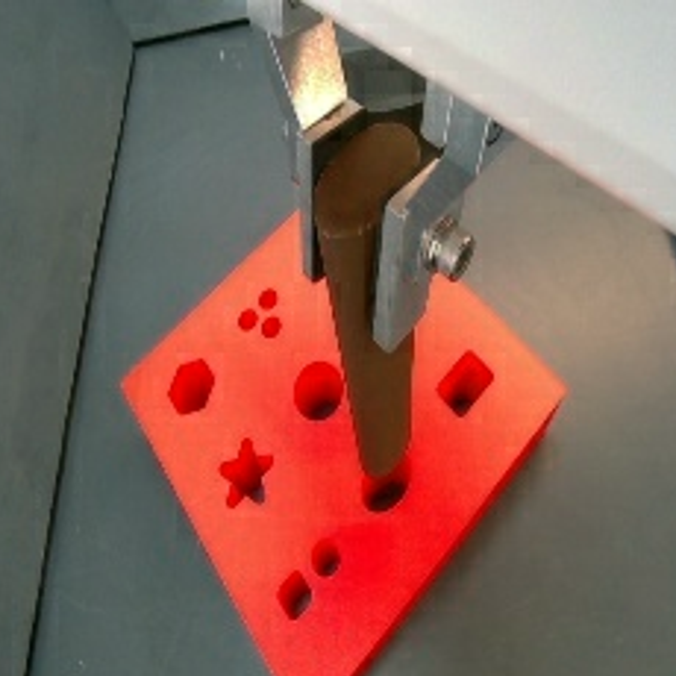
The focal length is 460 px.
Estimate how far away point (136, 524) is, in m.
0.36
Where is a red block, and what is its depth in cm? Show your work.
Pixel: (242, 407)
Edge pixels: (192, 314), (441, 563)
Span in the image = sqrt((441 - 192)**2 + (563 - 314)**2) = 352 px
Physical span ~ 23.0 cm
Distance = focal length * physical span / span in the image = 460 * 23.0 / 352 = 30.1 cm
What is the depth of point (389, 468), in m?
0.23
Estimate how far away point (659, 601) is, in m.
0.29
